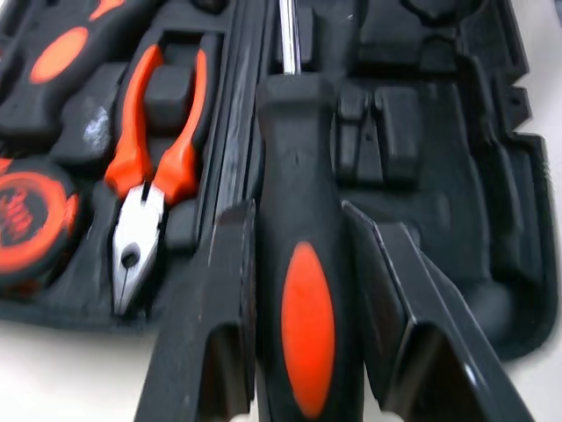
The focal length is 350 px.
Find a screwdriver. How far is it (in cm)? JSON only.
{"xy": [303, 325], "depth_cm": 6.7}
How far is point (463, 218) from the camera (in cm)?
15.0
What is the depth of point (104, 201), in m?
0.138
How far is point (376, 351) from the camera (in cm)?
6.4
